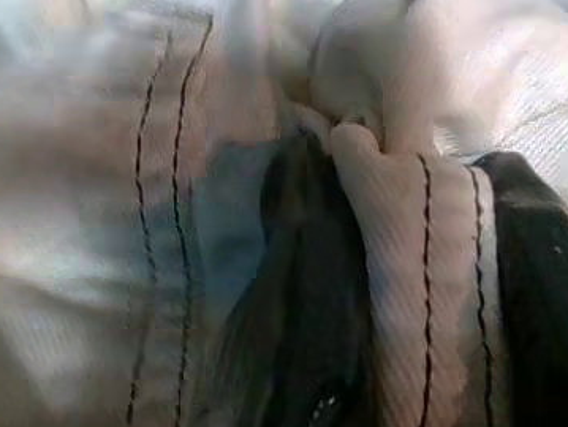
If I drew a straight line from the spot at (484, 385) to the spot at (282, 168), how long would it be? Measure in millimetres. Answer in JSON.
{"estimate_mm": 35}

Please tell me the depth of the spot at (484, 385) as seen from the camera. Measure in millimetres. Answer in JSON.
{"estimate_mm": 62}

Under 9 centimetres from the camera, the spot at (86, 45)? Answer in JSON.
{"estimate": false}

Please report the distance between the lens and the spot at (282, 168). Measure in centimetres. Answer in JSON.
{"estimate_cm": 8.1}

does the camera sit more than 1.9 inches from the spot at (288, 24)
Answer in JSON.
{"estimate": true}

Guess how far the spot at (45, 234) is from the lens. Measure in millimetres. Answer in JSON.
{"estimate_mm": 96}

